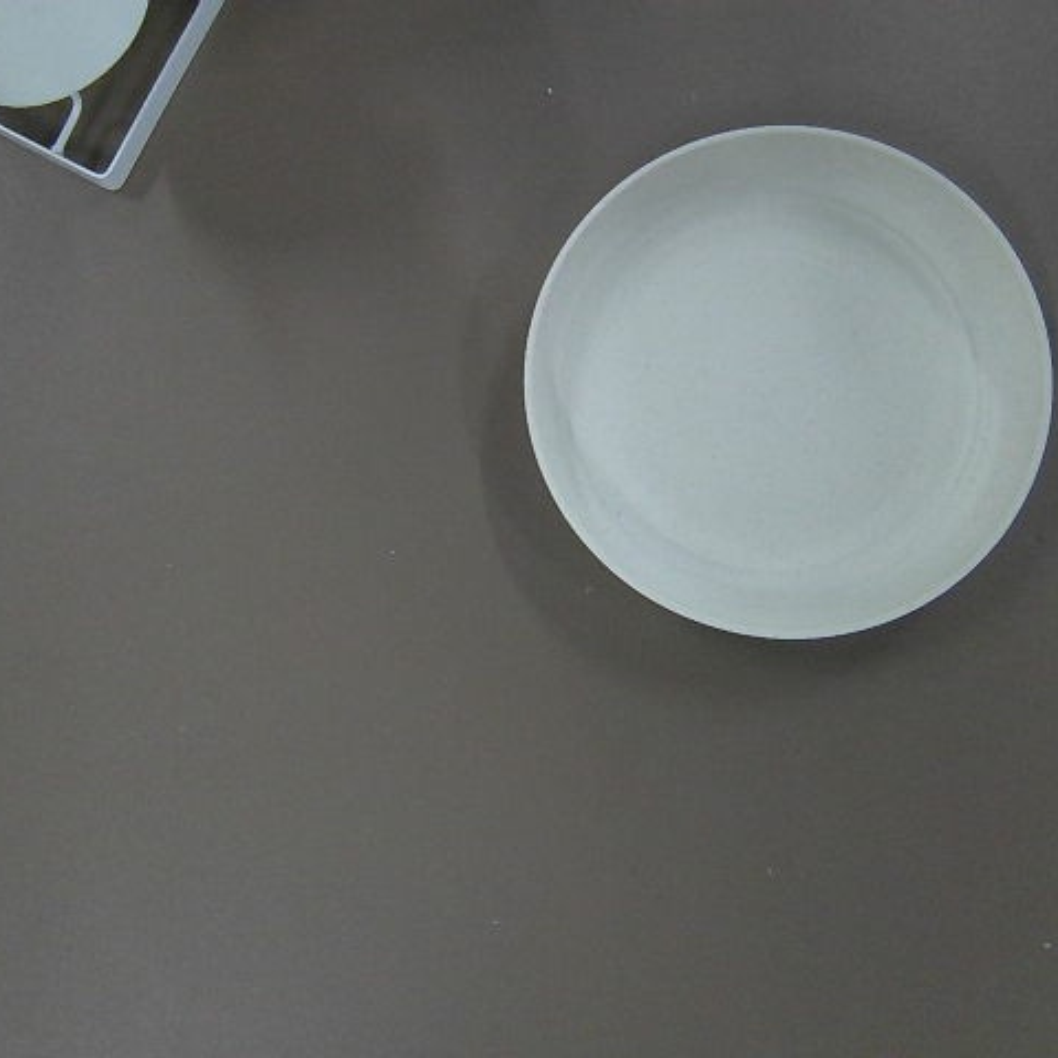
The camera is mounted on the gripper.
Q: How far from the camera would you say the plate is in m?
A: 0.416 meters
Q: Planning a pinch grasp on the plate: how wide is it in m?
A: 0.206 meters
